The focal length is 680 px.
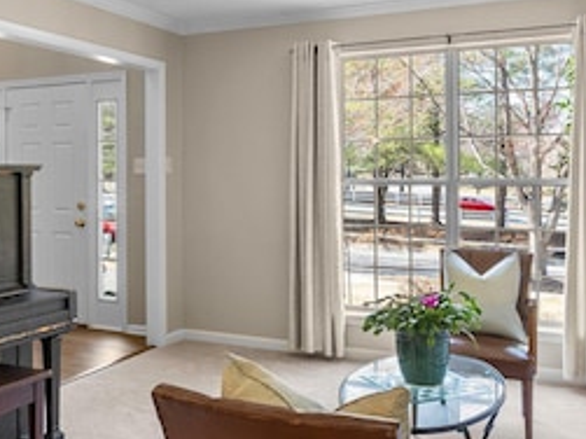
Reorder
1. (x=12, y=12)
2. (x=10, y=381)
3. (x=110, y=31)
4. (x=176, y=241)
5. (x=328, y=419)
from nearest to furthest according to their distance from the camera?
1. (x=328, y=419)
2. (x=10, y=381)
3. (x=12, y=12)
4. (x=110, y=31)
5. (x=176, y=241)

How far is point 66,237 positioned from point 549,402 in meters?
3.85

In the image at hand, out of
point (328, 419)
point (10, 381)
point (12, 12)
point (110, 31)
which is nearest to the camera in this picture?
point (328, 419)

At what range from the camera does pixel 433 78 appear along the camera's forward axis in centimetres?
470

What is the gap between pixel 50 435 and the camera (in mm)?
3099

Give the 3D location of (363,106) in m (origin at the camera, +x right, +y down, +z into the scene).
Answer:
(0.50, -0.84, 4.93)

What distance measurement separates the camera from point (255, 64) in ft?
16.5

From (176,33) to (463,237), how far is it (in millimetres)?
2644

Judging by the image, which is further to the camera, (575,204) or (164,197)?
(164,197)

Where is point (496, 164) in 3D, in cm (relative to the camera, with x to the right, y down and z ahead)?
(135, -38, 458)

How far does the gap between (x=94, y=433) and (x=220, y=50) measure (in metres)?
2.95

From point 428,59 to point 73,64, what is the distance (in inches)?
113

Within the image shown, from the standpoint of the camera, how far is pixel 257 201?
16.7 feet

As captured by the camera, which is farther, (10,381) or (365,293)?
(365,293)

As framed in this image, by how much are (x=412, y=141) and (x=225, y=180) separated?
1.44 m

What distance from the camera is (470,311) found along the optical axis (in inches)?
111

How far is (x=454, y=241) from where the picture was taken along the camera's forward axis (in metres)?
4.72

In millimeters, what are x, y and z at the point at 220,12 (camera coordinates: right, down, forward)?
(-538, -1522, 4834)

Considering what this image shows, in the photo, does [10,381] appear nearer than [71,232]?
Yes

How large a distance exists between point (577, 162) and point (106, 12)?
10.3 ft

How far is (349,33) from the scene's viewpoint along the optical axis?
477 cm

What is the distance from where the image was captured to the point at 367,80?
489cm

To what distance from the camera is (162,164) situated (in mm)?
5080
